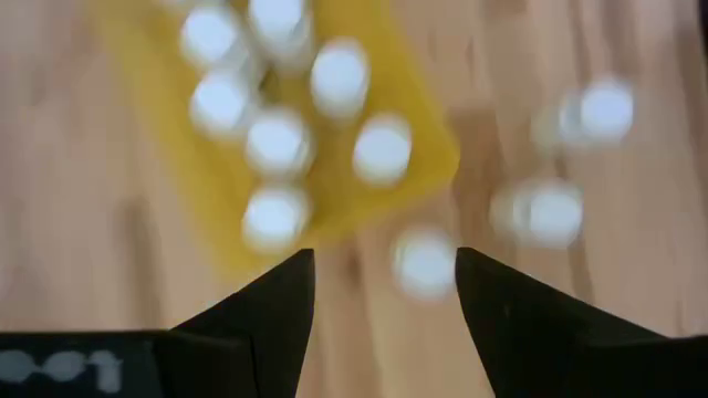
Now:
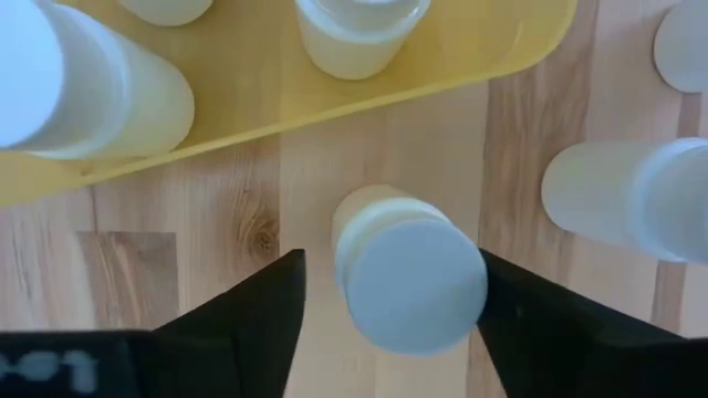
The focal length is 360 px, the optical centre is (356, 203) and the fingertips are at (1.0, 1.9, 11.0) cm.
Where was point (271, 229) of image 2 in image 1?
[356, 266]
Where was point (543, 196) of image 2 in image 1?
[490, 222]
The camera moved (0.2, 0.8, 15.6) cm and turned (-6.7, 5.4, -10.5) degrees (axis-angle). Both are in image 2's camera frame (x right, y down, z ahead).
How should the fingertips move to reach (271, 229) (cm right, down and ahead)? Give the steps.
Same point in image 1: (356, 266)
Lens distortion: small
With the camera's turn undone = (356, 266) rotated by (6.7, -5.4, 10.5) degrees = (315, 220)
Shift in x = 315 - 271 = 44 px
Pixels from centre = 315 - 356 = -41 px
Depth = (focal length × move right - pixels from centre × move ahead) / shift = (360 × 0.2 - (-41) × 15.6) / 44 = (72 - (-639.6)) / 44 = 711.6 / 44 = 16.2 cm
Right of the camera = (x - centre x) × depth / focal length = (271 - 356) × 16.2 / 360 = -3.8 cm
Down from the camera = (y - centre y) × depth / focal length = (229 - 203) × 16.2 / 360 = 1.2 cm
Offset = (right, down, depth) - fingertips = (-3.8, 1.2, 16.2) - (1.0, 1.9, 11.0) = (-4.8, -0.7, 5.2) cm
Between the fingers? no
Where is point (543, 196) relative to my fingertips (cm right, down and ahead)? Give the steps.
Same point in image 1: (490, 222)
Lens distortion: small
With the camera's turn undone = (490, 222) rotated by (6.7, -5.4, 10.5) degrees = (451, 200)
Shift in x = 451 - 543 = -92 px
Pixels from centre = 451 - 356 = 95 px
Depth = (focal length × move right - pixels from centre × move ahead) / shift = (360 × 0.2 - 95 × 15.6) / (-92) = (72 - 1482) / (-92) = -1410 / (-92) = 15.3 cm
Right of the camera = (x - centre x) × depth / focal length = (543 - 356) × 15.3 / 360 = 7.9 cm
Down from the camera = (y - centre y) × depth / focal length = (196 - 203) × 15.3 / 360 = -0.3 cm
Offset = (right, down, depth) - fingertips = (7.9, -0.3, 15.3) - (1.0, 1.9, 11.0) = (6.9, -2.2, 4.3) cm
Between the fingers? no
